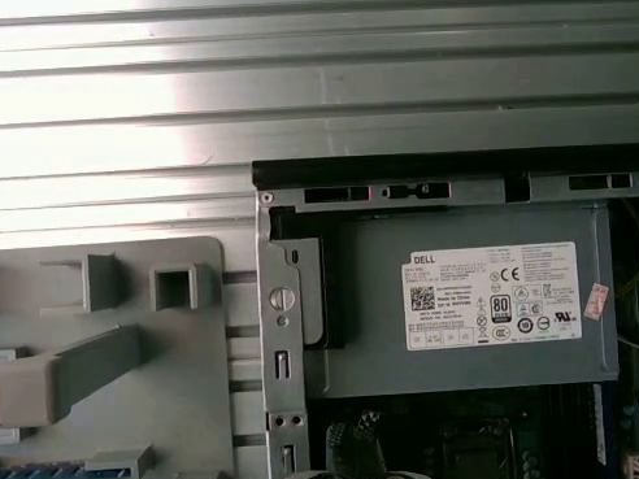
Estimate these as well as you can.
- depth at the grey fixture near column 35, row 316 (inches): 14
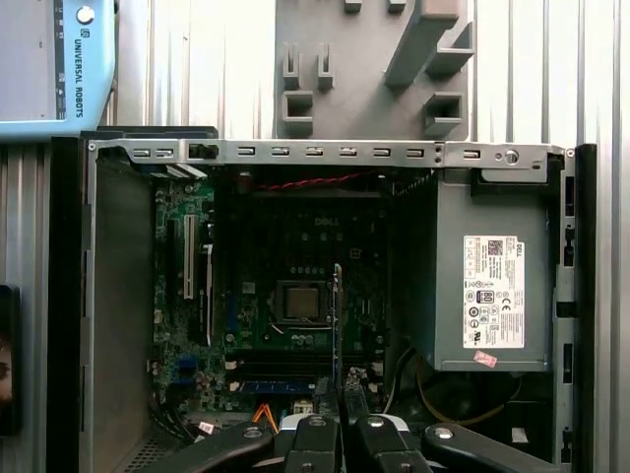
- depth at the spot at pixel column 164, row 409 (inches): 15
